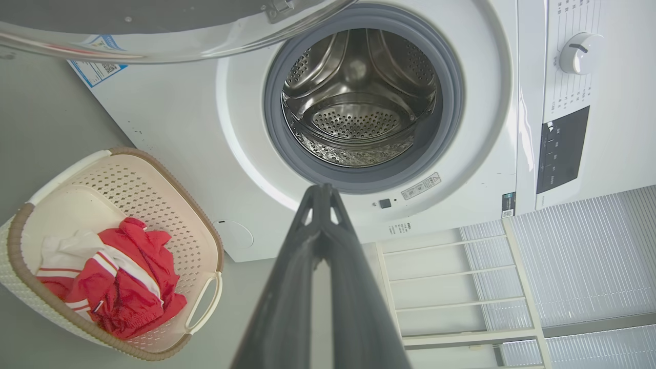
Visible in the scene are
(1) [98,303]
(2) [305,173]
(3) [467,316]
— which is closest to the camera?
(1) [98,303]

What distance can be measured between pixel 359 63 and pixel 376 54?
6.0 centimetres

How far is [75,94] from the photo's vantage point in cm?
45.8

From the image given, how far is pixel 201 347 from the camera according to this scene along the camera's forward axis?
584mm

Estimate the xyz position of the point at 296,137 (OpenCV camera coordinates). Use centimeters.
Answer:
(-6.0, -8.4, 52.7)

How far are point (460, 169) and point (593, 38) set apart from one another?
0.881ft

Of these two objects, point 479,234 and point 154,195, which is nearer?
point 154,195

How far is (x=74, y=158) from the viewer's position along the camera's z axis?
0.434 meters

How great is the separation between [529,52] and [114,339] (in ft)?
2.275

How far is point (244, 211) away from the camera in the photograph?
59.5 cm

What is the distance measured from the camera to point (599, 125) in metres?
0.422

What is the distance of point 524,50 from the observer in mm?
351

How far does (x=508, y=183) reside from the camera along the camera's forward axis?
47.6 centimetres

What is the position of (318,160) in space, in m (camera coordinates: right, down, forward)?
(-0.016, -0.038, 0.559)

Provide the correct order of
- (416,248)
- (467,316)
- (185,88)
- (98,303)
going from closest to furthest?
(98,303), (185,88), (467,316), (416,248)

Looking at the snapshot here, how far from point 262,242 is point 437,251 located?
5.453 feet

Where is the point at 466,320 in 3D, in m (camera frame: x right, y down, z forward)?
(0.890, 0.903, 1.555)

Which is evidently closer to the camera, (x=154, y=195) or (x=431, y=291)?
(x=154, y=195)

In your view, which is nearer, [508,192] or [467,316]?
[508,192]

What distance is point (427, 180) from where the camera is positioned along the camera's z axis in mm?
510

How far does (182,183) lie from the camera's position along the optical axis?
0.563 meters

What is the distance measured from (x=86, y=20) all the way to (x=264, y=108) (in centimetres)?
27.0

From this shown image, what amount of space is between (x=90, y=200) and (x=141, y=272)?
169 millimetres
